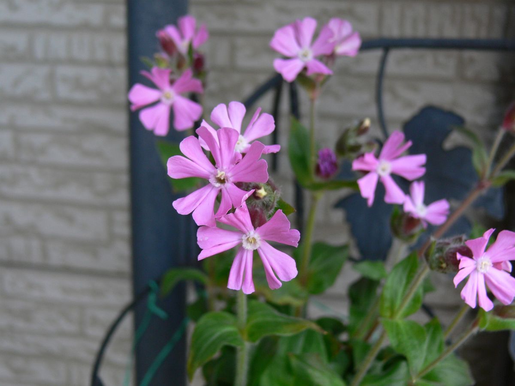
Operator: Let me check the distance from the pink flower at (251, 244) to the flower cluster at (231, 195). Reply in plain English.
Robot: About 0.5 inches, straight-line.
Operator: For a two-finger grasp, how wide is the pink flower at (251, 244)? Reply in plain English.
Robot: That'd be about 0.9 inches.
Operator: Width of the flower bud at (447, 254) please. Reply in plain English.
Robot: That'd be about 0.4 inches.
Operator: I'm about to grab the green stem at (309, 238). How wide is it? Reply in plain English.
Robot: About 0.1 inches across.
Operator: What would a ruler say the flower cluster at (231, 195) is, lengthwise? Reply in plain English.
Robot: I'd put the flower cluster at (231, 195) at 1.7 inches.
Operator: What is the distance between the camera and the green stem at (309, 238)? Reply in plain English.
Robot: Depth: 9.2 inches.
